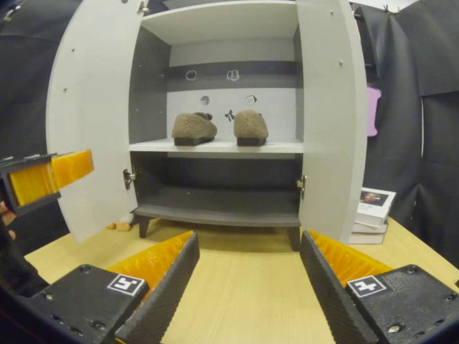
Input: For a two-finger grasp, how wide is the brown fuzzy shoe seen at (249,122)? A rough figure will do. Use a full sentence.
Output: The width across the brown fuzzy shoe seen at (249,122) works out to 7 centimeters.
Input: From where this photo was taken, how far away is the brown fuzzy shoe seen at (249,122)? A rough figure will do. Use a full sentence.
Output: Seen from the camera, the brown fuzzy shoe seen at (249,122) lies at a depth of 42 centimeters.
